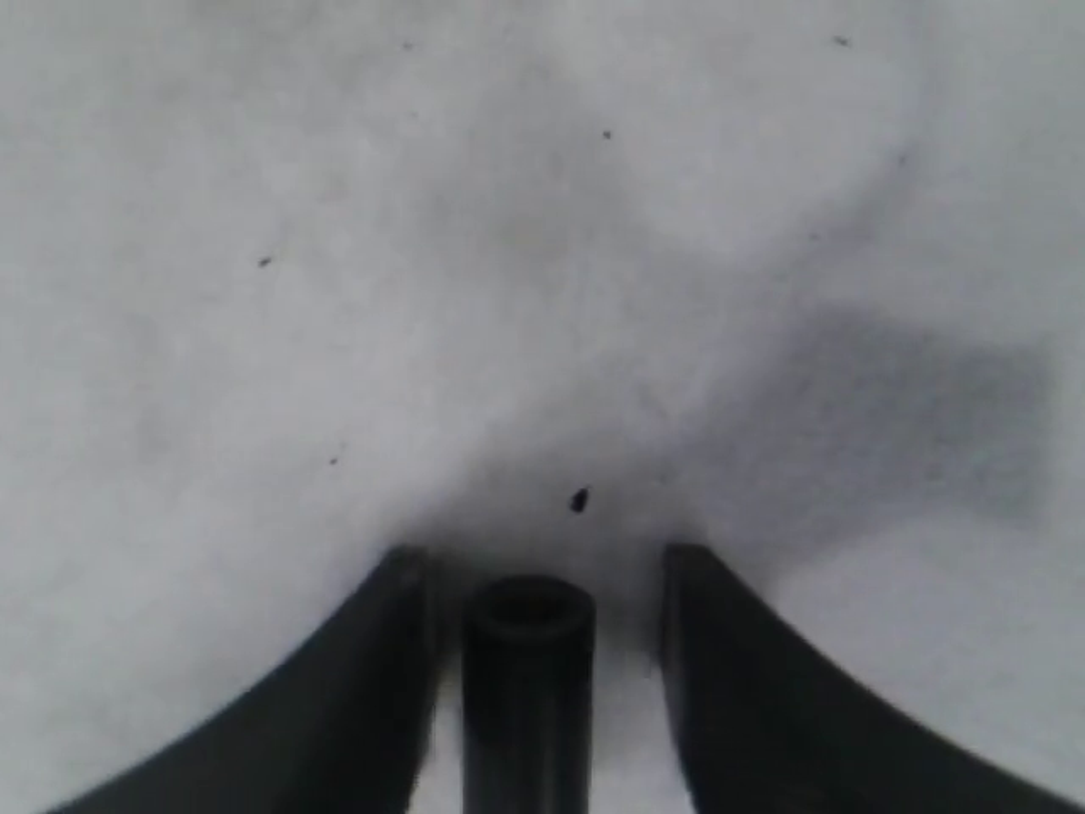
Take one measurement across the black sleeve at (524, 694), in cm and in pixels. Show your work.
True size ≈ 1.7 cm
Opposite edges: (463, 694), (590, 694)
Size in pixels = 590 − 463 = 127 px
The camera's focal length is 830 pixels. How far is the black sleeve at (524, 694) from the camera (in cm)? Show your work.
Depth = focal length × true size / size in pixels = 830 × 1.7 / 127 = 11.1 cm
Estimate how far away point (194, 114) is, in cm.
10.5
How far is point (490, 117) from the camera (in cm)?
10.7
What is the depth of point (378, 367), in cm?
11.3
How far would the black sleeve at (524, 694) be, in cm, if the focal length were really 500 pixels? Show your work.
Depth = focal length × true size / size in pixels = 500 × 1.7 / 127 = 6.7 cm
